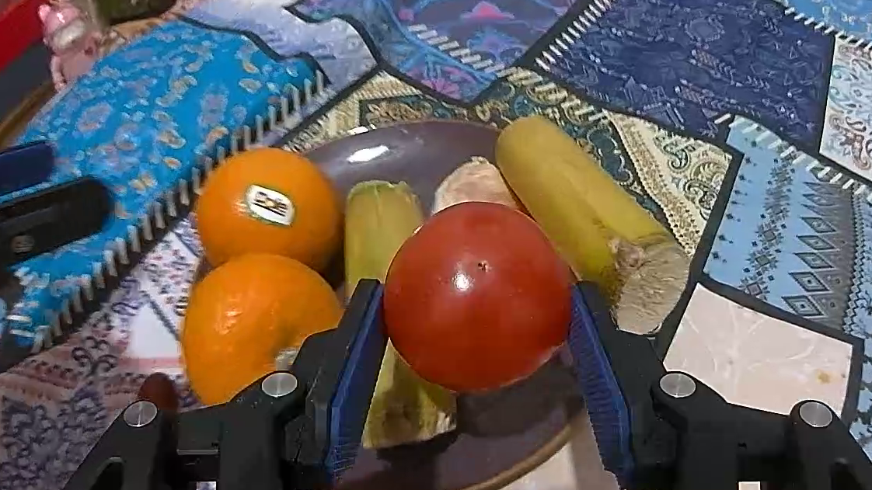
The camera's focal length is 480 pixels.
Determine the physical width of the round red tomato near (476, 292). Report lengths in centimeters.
Approximately 4.4 centimeters
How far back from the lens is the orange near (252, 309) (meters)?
Approximately 0.137 meters
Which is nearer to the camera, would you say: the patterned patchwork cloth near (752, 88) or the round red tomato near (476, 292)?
The round red tomato
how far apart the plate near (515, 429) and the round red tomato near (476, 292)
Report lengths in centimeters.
Approximately 7.9 centimeters
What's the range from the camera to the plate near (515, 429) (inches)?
Approximately 5.9 inches
